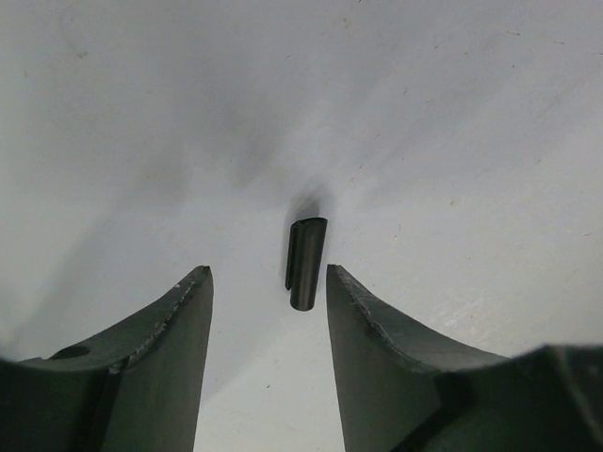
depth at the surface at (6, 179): 160 mm
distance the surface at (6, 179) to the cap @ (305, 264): 131 mm
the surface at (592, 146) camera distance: 174 mm
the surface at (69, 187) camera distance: 163 mm
